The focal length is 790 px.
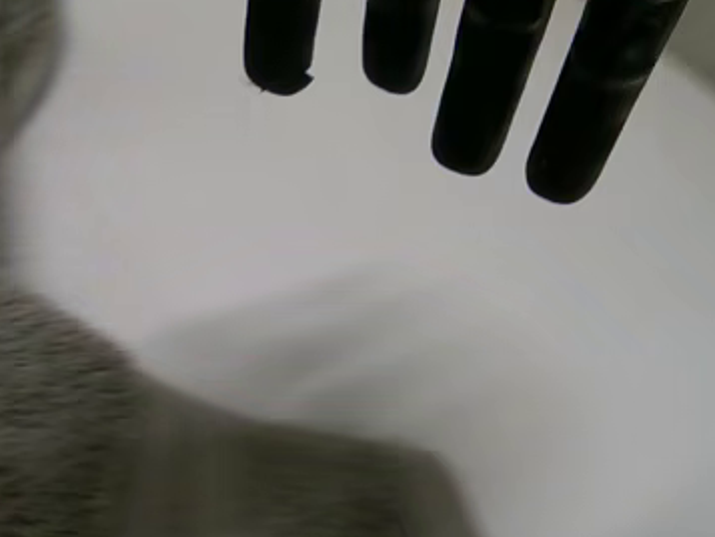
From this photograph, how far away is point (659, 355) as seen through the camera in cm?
36.3

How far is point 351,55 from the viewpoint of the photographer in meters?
0.434

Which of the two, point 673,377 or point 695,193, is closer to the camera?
point 673,377

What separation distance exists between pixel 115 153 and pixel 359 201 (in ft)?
0.359

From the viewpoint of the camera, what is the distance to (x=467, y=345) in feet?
1.078

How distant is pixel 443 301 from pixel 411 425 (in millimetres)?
64

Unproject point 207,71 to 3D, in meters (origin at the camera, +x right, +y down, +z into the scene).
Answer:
(-0.075, -0.098, 0.392)

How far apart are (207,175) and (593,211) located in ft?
0.657

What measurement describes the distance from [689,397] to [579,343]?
0.054m

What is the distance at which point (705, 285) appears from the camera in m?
0.416

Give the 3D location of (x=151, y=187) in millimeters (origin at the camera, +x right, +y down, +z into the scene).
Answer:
(-87, -34, 328)

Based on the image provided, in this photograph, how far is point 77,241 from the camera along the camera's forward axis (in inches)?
11.65

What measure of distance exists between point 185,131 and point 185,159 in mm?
19

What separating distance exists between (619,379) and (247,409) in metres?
0.164

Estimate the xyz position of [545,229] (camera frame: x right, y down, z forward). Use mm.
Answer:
(89, -18, 393)

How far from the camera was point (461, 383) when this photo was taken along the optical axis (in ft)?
1.038

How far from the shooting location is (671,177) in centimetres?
48.9

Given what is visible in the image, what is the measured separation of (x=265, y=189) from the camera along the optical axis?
13.71 inches

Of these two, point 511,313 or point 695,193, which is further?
point 695,193

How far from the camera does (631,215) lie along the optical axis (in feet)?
1.424
